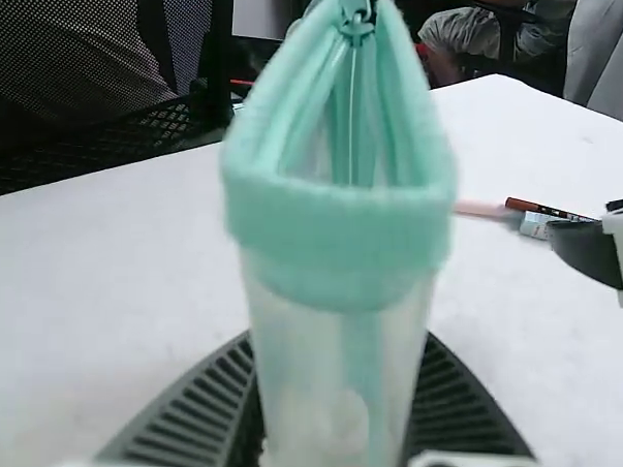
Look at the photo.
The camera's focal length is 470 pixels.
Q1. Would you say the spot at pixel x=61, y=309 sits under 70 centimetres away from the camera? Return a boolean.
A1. true

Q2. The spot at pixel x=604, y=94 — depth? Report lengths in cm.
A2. 102 centimetres

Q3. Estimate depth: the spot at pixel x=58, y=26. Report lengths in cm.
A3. 55 centimetres

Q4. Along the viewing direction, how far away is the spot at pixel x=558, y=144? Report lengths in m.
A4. 0.46 metres

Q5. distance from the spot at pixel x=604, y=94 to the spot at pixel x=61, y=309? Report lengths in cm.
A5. 112 centimetres

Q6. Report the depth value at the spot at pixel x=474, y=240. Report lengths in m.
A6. 0.36 metres

